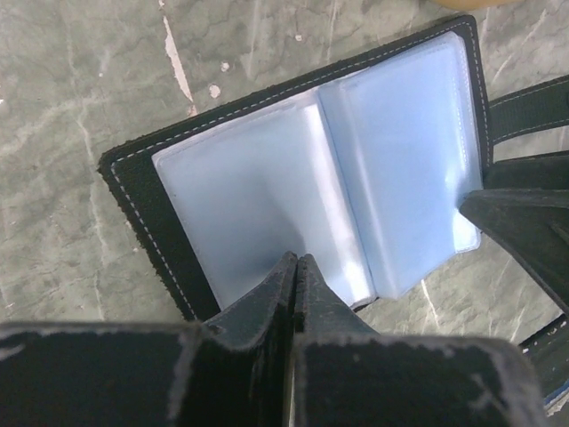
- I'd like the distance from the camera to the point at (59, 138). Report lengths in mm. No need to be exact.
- 118 mm
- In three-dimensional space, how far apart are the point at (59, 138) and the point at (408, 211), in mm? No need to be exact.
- 127 mm
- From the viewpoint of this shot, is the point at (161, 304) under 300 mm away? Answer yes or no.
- Yes
